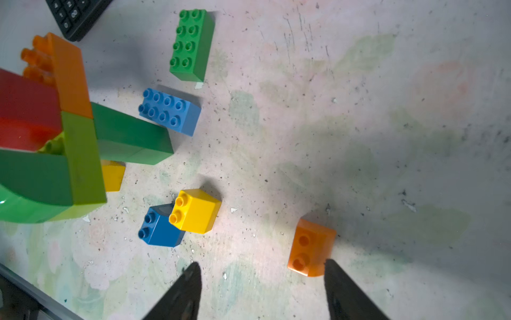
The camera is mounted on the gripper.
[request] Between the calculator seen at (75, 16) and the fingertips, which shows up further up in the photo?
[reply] the calculator seen at (75, 16)
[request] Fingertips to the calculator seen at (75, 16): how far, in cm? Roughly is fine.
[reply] 41 centimeters
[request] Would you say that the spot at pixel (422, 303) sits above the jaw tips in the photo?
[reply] no
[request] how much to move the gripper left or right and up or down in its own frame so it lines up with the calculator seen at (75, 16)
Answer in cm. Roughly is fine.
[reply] 27 centimeters to the left; 15 centimeters up
